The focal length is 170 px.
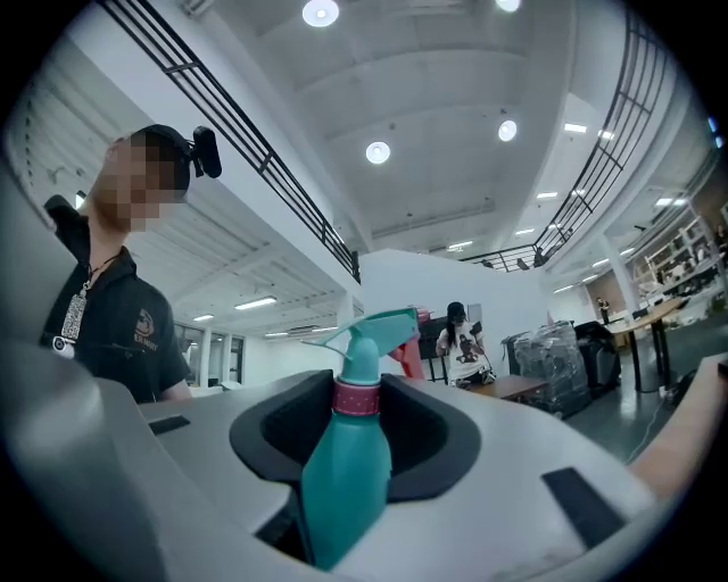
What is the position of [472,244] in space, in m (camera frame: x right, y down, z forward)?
(4.641, -1.840, 6.294)

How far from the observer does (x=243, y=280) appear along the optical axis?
265.0 centimetres

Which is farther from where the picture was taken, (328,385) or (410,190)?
(410,190)

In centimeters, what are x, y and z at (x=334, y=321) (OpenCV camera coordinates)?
(-75.4, 93.1, 489.9)

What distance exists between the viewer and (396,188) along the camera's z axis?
462.5 cm

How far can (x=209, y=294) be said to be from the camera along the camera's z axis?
2.85 metres

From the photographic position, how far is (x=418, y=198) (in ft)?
16.13

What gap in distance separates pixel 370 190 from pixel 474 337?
4742 mm

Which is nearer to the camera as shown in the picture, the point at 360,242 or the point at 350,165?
the point at 350,165

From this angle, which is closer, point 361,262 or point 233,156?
point 233,156

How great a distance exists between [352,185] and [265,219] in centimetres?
387.6

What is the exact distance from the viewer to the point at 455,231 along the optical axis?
5.91 meters

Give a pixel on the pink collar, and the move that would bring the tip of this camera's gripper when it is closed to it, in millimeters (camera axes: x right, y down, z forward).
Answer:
(354, 398), offset (3, 8, -20)

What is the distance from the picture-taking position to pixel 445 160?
371.7cm

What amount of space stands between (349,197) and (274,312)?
3.69m

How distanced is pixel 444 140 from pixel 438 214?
2.54 m

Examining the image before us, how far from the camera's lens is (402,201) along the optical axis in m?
5.09

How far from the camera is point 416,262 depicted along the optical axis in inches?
129.78
